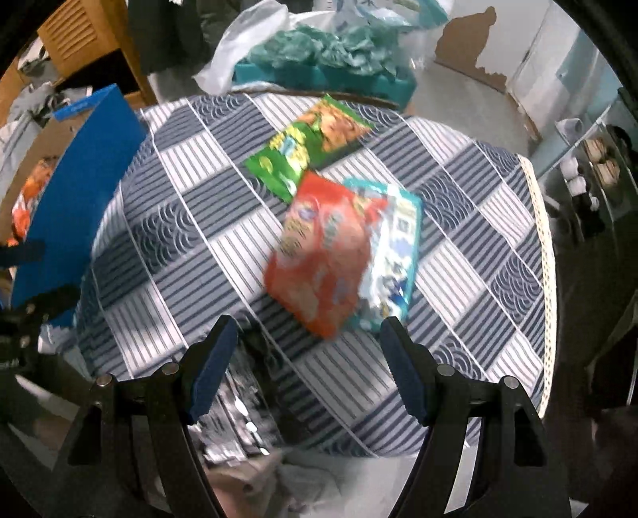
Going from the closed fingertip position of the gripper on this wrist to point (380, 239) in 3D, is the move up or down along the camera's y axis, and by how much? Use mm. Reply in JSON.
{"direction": "up", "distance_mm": 54}

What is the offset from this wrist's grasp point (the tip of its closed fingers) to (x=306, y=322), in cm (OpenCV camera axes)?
(-0.4, 1.6, 6.7)

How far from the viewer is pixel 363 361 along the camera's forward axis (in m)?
0.203

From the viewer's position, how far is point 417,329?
217 mm

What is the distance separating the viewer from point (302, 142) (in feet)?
0.723

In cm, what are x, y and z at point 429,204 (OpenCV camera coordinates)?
(14.3, -6.3, 26.3)

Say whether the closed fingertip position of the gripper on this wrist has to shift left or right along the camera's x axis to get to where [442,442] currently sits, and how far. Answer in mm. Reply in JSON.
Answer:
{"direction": "right", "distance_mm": 34}

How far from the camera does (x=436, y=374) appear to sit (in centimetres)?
7.0

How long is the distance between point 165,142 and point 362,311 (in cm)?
31.6

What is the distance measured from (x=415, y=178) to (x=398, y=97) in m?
0.249

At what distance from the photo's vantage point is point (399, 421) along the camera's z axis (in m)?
0.170

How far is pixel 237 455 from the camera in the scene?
0.132m

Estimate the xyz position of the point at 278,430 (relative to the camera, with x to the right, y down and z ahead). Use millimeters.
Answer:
(-23, 127, 147)

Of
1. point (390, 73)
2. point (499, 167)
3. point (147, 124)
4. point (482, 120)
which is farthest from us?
point (482, 120)

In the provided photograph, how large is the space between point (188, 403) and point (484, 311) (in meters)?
0.284

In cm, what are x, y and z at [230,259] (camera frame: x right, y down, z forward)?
(-7.9, 0.2, 23.7)

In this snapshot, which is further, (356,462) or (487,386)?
(356,462)

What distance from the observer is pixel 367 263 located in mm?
212

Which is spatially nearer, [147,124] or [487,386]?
[487,386]

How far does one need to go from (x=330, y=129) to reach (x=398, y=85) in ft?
0.906

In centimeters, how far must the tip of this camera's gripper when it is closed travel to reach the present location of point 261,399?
8.4

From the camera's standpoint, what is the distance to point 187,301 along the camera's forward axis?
0.715 ft

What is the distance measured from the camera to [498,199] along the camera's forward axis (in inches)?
10.14

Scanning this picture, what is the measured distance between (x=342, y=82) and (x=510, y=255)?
39.0 centimetres

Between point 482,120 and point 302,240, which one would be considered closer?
point 302,240

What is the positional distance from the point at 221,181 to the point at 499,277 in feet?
1.145

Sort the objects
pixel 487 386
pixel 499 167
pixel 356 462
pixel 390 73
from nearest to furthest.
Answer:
pixel 487 386 → pixel 356 462 → pixel 499 167 → pixel 390 73
